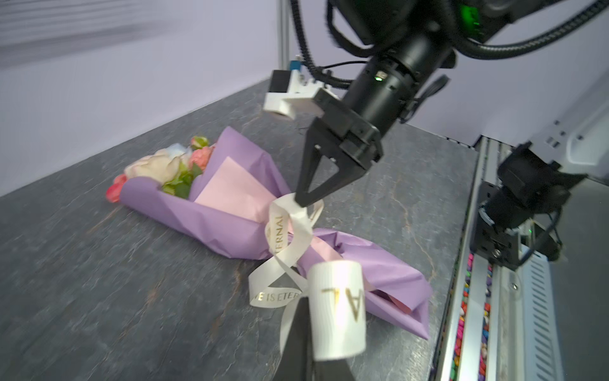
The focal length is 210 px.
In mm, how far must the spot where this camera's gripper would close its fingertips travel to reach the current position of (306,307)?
10

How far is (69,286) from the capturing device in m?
0.296

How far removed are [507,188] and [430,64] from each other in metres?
0.319

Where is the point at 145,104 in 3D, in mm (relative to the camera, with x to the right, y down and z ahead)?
(-405, -191, 529)

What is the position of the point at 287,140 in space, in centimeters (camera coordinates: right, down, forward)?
(-5.3, -11.1, 54.9)

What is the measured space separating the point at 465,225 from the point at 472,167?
18.8 centimetres

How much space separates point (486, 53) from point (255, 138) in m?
0.466

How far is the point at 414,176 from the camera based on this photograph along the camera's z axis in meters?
0.493

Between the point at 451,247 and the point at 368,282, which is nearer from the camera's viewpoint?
the point at 368,282

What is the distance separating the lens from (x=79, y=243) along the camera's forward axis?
1.103 ft

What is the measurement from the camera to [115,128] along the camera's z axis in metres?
0.497

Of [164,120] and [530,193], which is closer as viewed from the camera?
[530,193]

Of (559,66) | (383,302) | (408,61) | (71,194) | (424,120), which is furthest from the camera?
(424,120)

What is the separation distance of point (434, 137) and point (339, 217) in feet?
1.334

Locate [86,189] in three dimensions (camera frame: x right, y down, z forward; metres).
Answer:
(-0.422, 0.003, 0.407)

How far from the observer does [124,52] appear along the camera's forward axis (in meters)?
0.466

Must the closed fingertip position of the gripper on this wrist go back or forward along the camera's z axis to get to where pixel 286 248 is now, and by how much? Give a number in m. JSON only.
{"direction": "forward", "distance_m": 0.168}

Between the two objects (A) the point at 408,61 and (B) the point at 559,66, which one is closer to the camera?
(A) the point at 408,61

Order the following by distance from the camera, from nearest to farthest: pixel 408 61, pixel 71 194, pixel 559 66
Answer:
pixel 408 61
pixel 71 194
pixel 559 66

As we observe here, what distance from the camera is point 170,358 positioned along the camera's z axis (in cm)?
25.3

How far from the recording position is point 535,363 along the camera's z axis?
27.4 centimetres

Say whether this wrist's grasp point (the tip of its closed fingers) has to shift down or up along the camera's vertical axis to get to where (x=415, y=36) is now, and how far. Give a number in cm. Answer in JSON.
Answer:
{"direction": "up", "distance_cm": 16.7}

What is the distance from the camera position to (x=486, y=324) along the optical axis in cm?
30.5

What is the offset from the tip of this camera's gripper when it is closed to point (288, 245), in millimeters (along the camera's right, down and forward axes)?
(-23, 15, 168)

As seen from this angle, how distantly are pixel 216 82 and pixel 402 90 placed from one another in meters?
0.641

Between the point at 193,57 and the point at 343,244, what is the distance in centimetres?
61.1

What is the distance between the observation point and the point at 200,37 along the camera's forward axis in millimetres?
580
